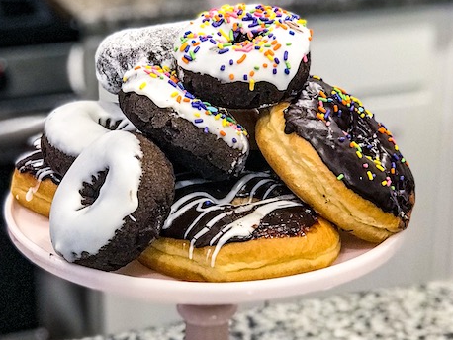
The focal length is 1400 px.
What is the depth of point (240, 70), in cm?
83.5
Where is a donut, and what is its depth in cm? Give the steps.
Location: (239, 231)
Edges: (146, 247), (336, 231)
Apparent size = sqrt((336 - 146)**2 + (247 - 231)**2) = 191 px
Real size ~ 11.3 cm
Depth = focal length * real size / apparent size = 1400 * 11.3 / 191 = 82.8 cm
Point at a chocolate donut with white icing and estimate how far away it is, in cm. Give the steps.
Location: (112, 202)
Edges: (73, 262), (149, 140)
Apparent size = sqrt((149 - 73)**2 + (262 - 140)**2) = 144 px
Real size ~ 8.3 cm
Depth = focal length * real size / apparent size = 1400 * 8.3 / 144 = 80.7 cm
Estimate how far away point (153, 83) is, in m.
0.84
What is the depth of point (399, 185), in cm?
86.5
